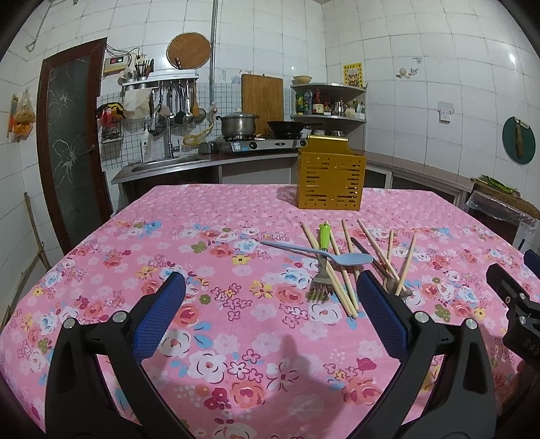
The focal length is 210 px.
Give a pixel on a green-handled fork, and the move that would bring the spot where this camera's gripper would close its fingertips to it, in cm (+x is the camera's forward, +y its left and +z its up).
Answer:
(325, 236), offset (19.9, -9.0, 0.0)

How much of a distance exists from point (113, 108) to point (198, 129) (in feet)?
2.38

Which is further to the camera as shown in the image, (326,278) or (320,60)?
(320,60)

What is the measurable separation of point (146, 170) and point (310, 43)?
216.0 centimetres

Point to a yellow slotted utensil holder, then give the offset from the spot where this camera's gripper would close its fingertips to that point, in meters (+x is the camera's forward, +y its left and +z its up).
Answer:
(331, 176), offset (0.314, -0.137, 0.122)

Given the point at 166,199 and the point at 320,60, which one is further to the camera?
the point at 320,60

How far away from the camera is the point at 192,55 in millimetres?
1217

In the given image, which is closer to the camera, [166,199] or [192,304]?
[192,304]

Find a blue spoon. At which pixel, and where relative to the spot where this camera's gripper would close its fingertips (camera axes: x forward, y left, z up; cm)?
[351,258], offset (14.0, -11.4, -2.6)

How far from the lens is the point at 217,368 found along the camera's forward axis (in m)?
0.14

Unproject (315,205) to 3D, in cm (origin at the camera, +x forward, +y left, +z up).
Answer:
(47.4, -10.5, 2.2)

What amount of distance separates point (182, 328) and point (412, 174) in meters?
1.32

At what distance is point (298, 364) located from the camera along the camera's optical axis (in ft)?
0.48

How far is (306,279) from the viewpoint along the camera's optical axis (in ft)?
0.84

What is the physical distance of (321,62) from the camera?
6.167 ft

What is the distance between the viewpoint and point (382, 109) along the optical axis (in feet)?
5.15

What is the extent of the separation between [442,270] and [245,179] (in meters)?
1.21

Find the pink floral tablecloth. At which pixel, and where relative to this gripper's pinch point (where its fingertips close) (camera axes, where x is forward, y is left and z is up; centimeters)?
(219, 216), offset (29.3, 10.3, 3.2)

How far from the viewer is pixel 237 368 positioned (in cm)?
14.2

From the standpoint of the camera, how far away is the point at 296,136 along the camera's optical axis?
5.182 feet

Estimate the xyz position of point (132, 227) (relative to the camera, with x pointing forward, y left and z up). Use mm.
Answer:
(363, 284, -25)
